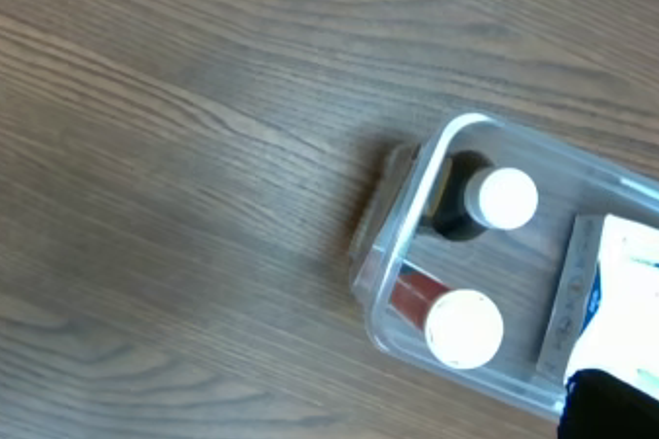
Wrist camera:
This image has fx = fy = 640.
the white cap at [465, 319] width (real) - 3.4 cm
